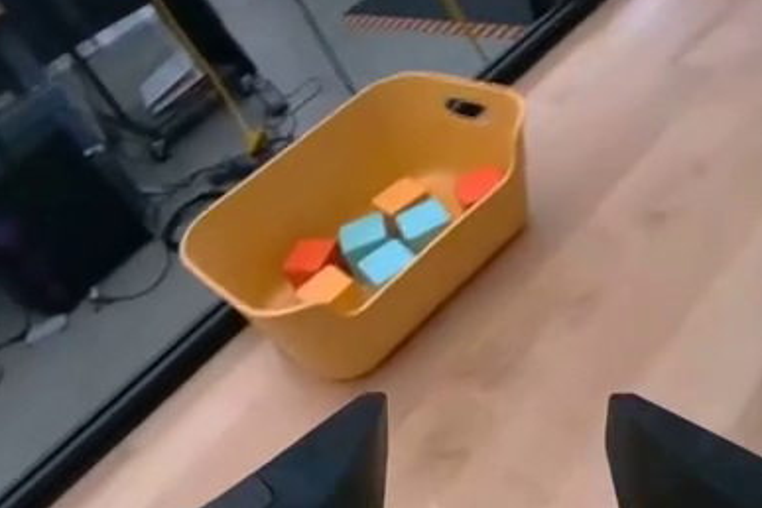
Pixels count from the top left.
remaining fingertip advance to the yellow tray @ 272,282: 32.6 centimetres.
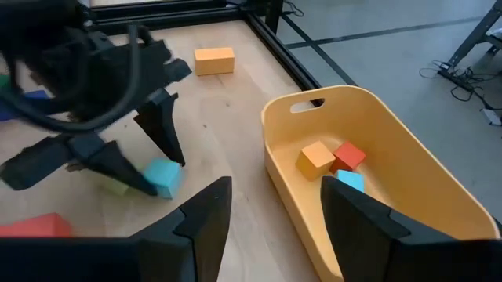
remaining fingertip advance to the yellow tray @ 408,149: 14.8 centimetres.
